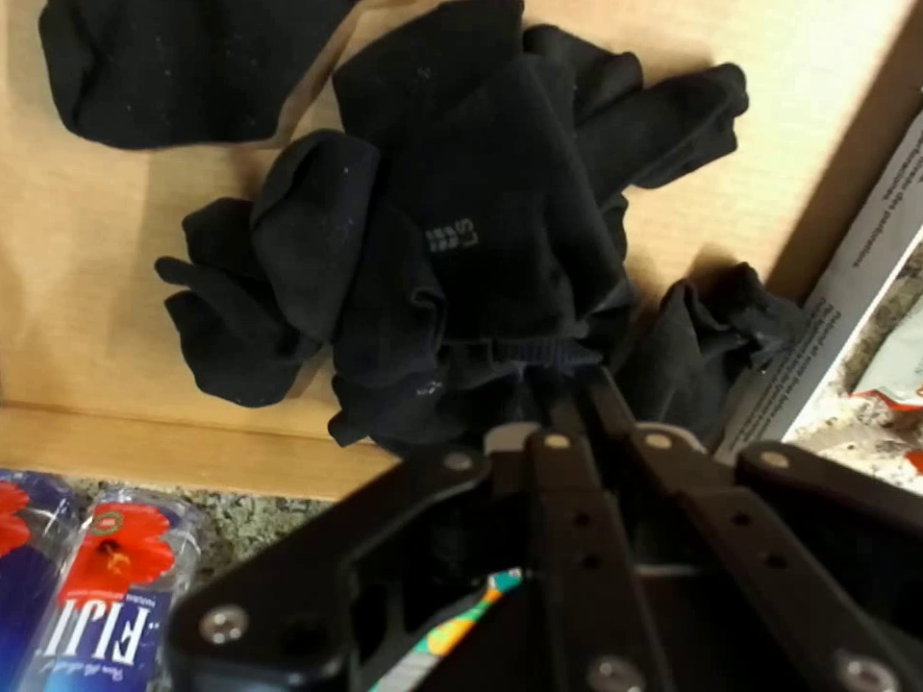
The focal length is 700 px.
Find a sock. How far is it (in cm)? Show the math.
Location: (174, 73)
Edges: (48, 74), (304, 74)
Apparent span = 304 - 48 = 256 px
Physical span ≈ 9.3 cm
Distance from the camera = focal length × physical span / apparent span = 700 × 9.3 / 256 = 25.4 cm
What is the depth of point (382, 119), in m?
0.26
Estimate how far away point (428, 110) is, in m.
0.26
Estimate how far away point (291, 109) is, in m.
0.28
